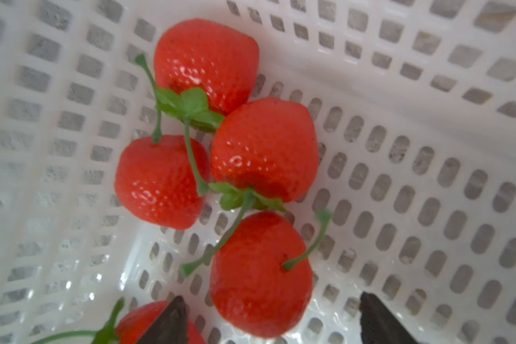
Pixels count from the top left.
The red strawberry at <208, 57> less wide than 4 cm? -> Yes
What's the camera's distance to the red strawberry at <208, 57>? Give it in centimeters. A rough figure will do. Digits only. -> 10
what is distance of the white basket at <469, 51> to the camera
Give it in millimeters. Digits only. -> 78
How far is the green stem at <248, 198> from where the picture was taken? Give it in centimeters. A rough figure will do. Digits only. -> 9
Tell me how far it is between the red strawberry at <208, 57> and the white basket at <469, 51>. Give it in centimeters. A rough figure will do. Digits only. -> 8
